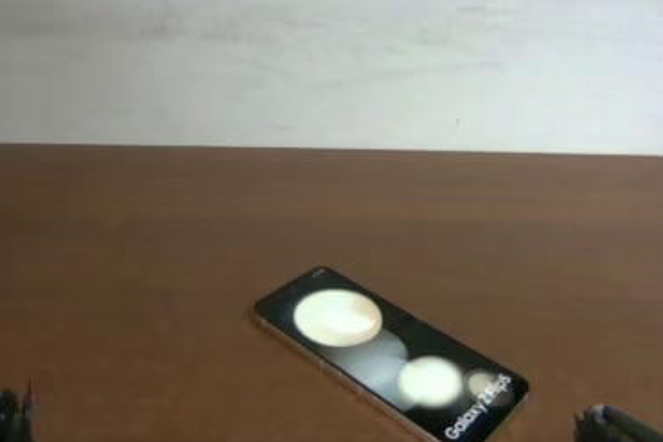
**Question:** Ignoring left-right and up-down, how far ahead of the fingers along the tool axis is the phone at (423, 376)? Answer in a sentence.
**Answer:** Measured along the approach axis, the fingertips are short of the phone at (423, 376) by 18.9cm.

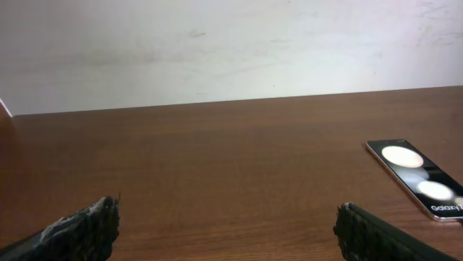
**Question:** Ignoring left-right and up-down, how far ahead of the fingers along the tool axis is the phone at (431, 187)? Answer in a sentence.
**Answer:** Measured along the approach axis, the fingertips are short of the phone at (431, 187) by 18.2cm.

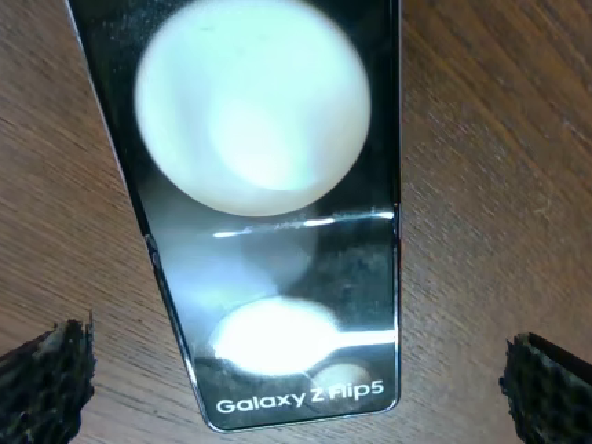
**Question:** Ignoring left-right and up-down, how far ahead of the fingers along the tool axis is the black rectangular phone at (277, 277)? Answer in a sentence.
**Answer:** Measured along the approach axis, the fingertips are short of the black rectangular phone at (277, 277) by 3.9cm.

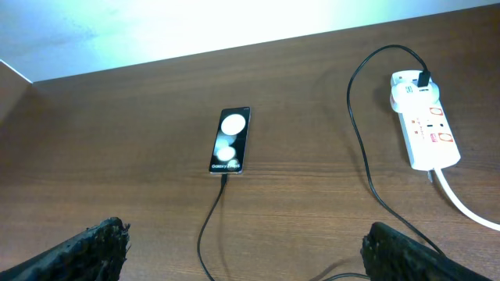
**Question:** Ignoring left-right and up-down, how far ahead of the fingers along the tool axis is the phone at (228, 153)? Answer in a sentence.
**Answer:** Measured along the approach axis, the fingertips are short of the phone at (228, 153) by 39.5cm.

